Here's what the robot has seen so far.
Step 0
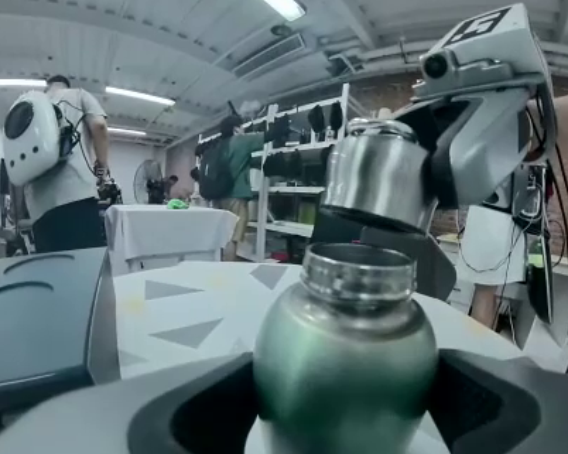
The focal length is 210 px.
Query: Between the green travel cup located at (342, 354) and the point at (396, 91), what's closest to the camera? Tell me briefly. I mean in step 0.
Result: It's the green travel cup located at (342, 354).
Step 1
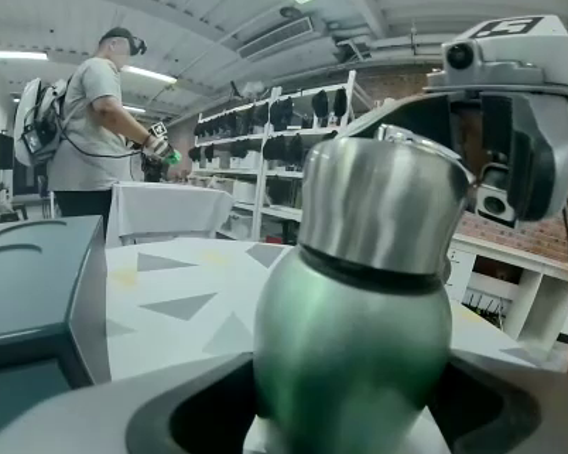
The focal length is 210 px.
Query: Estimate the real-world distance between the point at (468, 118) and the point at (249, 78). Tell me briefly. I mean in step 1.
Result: The distance is about 427 cm.
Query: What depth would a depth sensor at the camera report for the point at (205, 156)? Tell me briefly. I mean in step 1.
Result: 336 cm from the camera.
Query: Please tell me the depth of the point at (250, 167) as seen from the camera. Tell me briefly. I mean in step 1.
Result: Depth: 259 cm.
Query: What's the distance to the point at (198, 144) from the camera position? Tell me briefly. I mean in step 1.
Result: Roughly 362 cm from the viewpoint.
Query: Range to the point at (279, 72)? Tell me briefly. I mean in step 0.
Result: Estimated at 265 cm.
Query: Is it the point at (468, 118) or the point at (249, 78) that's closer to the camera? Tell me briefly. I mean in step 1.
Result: The point at (468, 118) is closer to the camera.
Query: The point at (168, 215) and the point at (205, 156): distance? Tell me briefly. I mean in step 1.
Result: About 255 cm apart.
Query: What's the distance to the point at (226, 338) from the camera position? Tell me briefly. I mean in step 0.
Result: I'd estimate 20 cm.
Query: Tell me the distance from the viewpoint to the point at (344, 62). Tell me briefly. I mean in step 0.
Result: 214 cm, roughly.
